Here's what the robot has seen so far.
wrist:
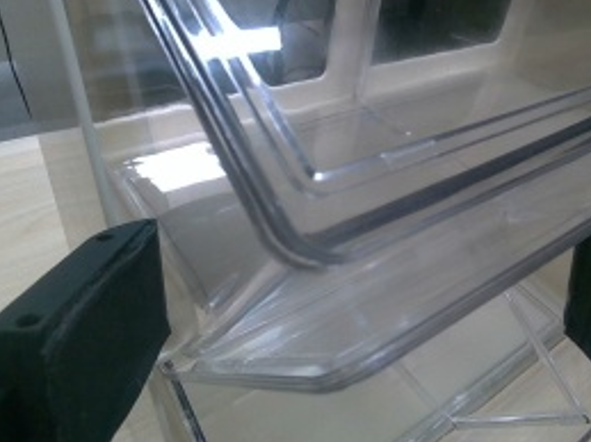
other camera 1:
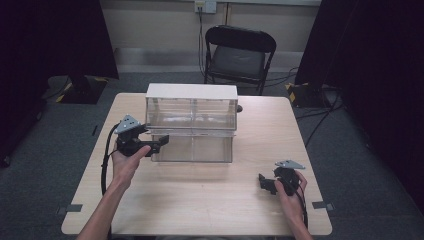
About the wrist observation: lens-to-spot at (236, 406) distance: 250 mm
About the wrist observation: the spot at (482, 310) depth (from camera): 311 mm
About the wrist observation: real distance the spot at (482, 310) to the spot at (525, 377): 47 mm
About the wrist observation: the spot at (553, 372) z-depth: 281 mm
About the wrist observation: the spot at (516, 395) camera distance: 269 mm
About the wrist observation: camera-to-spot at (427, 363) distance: 278 mm
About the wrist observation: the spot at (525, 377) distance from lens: 278 mm
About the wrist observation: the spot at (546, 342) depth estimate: 297 mm
